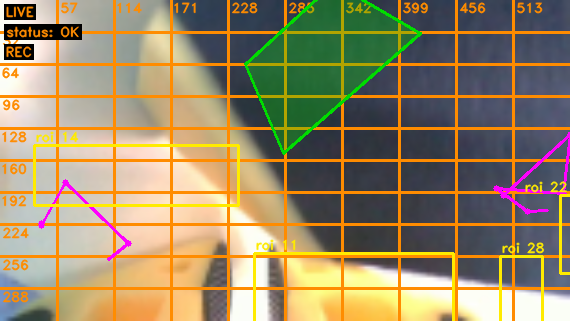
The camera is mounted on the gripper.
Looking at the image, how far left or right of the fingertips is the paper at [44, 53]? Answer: 33 millimetres to the left
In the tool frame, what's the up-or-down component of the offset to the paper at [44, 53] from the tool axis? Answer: 46 millimetres up
